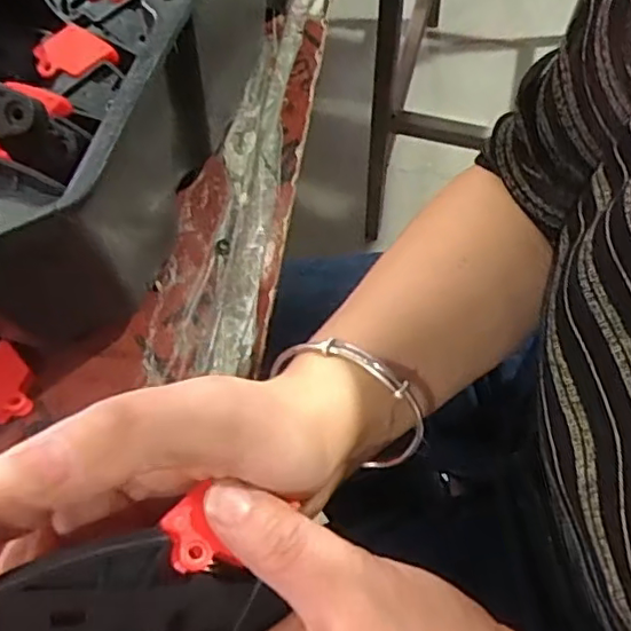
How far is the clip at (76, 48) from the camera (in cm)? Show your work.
Edges: (36, 70), (110, 43)
True span ≈ 4.3 cm
Span in the image = √((110 − 36)² + (70 − 43)²) = 79 px
Focal length ≈ 670 px
Distance = focal length × true span ÷ span in the image = 670 × 4.3 ÷ 79 = 36.5 cm
